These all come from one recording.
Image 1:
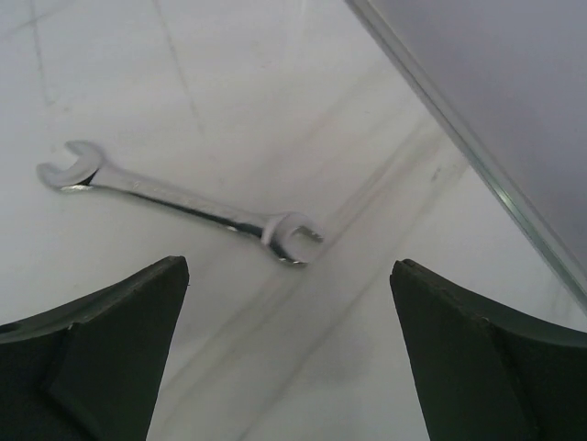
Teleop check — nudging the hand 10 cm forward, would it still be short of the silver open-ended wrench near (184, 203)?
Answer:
No.
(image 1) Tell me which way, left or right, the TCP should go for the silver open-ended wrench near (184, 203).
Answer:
Left.
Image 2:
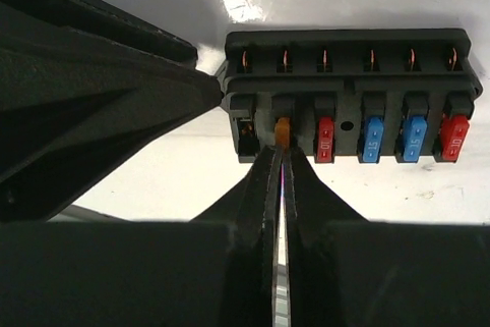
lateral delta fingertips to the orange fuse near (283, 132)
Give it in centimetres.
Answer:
0.3 cm to the right.
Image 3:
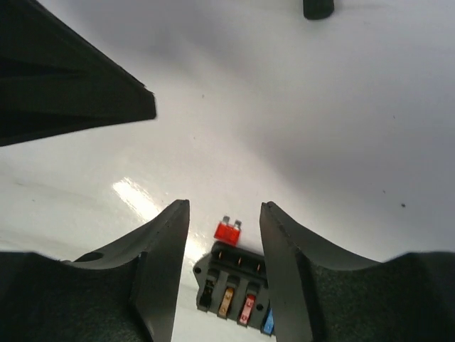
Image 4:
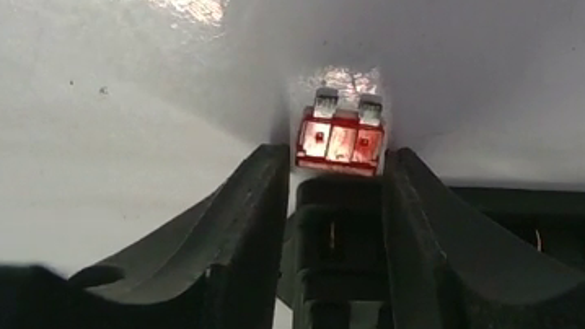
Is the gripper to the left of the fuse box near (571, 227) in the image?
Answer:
Yes.
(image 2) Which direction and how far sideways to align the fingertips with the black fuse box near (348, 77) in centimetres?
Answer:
2.7 cm to the right.
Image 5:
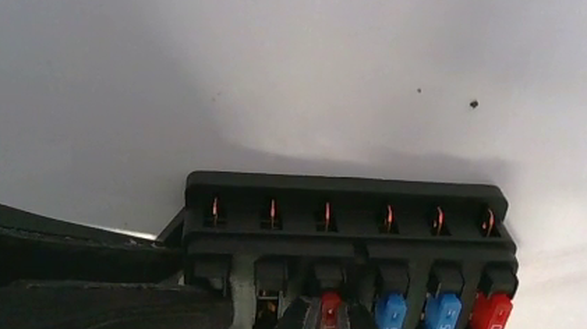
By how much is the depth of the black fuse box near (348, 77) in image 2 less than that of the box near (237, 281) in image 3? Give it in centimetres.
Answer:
5.2 cm.
